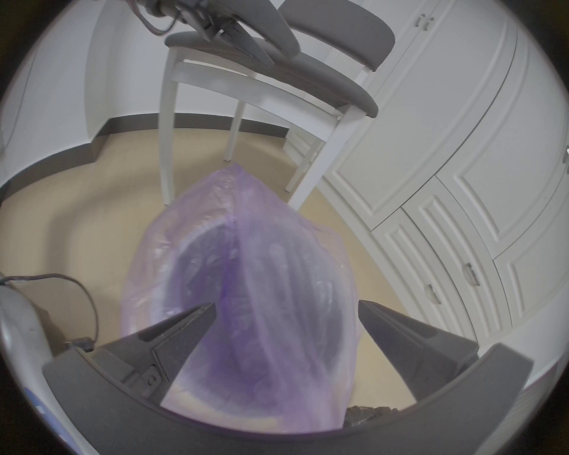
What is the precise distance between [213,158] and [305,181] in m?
0.570

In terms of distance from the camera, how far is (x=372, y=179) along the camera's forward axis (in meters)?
0.603

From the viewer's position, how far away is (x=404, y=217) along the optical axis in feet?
1.739

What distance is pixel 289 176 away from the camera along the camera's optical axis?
0.808 meters

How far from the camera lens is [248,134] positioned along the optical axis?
3.143 feet

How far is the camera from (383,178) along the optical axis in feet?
1.849

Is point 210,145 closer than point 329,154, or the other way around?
point 329,154

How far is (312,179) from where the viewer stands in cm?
26.7

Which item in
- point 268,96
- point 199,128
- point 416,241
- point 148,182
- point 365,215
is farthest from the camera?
point 199,128

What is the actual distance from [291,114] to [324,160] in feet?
0.288

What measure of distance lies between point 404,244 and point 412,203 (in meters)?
0.174

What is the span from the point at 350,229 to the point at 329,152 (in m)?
0.609

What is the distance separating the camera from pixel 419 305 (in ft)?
1.695

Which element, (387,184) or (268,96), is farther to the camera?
(387,184)

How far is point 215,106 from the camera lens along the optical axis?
2.360 ft

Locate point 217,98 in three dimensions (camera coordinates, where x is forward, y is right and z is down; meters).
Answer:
(0.689, -0.394, -0.758)

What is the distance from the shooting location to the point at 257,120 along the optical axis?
3.074 feet

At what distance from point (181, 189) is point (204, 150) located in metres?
0.313

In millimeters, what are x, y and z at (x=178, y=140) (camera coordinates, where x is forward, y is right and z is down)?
(619, -538, -444)

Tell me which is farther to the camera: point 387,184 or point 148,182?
point 387,184

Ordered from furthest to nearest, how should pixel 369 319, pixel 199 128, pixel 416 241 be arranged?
pixel 199 128 → pixel 416 241 → pixel 369 319

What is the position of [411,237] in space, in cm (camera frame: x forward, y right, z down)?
(52.1, 51.6, 3.9)

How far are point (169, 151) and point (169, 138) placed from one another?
0.114 ft
